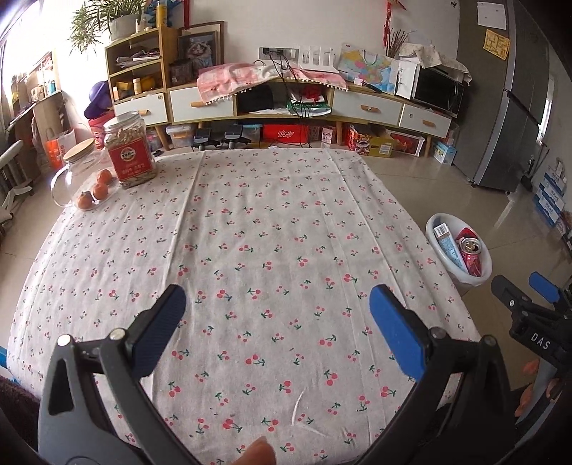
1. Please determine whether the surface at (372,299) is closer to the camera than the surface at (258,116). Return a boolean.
True
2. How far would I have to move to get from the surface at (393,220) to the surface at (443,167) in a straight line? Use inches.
58.3 inches.
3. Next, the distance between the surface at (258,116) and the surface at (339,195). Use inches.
37.5 inches.
